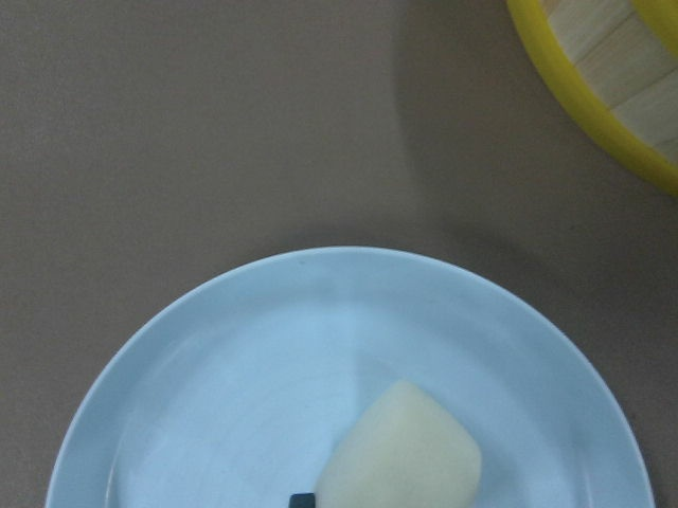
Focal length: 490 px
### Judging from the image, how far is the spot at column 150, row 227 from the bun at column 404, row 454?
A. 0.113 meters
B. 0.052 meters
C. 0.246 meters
A

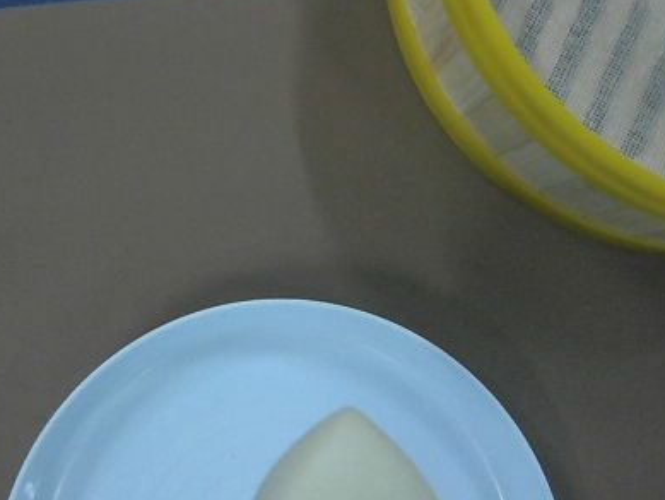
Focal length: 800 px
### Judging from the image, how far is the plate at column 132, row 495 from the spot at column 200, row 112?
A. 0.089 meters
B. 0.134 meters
B

